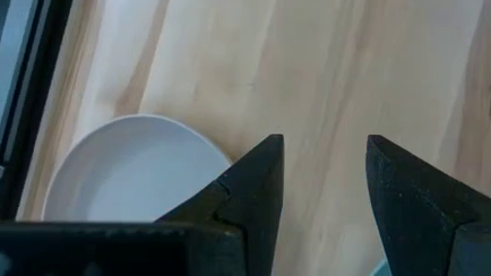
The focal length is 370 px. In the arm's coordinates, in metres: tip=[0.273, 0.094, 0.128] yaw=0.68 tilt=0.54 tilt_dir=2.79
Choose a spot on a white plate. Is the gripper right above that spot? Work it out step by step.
White plate: at (139, 165)
Where the gripper would land: (374, 138)
Gap right in the image ≈ -0.183 m
Gap up in the image ≈ -0.023 m
Image right, in the arm's axes = (cos(yaw), sin(yaw)) = (cos(0.68), sin(0.68)) = (0.778, 0.629)
Image up, in the arm's axes = (-sin(yaw), cos(yaw)) = (-0.629, 0.778)
Move = gap right * image right + gap up * image up = -0.183 * (0.778, 0.629) + (-0.023) * (-0.629, 0.778) = (-0.128, -0.133) m
Target = tip + move = (0.273, 0.094) + (-0.128, -0.133) = (0.145, -0.039) m
Length of the move = sqrt((-0.128)^2 + (-0.133)^2) = 0.185 m
Lined up (within 0.02 m)? 0.185 >= 0.02, so no
